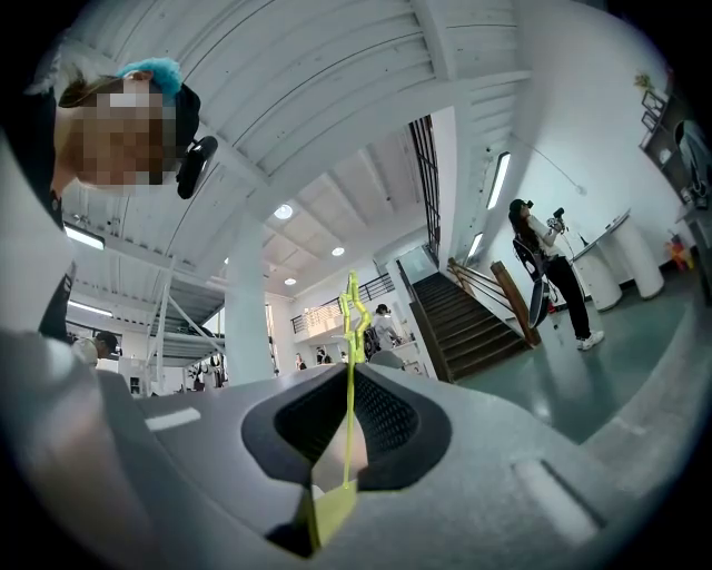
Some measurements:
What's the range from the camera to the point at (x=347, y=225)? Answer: 717.8 cm.
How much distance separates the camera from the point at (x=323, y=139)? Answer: 123.0 cm.
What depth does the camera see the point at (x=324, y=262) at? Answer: 834.6 cm.
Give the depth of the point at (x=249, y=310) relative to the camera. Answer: 110.7 cm.
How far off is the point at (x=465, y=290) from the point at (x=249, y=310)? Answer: 432.2 cm.
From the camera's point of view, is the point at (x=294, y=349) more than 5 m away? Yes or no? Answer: Yes.
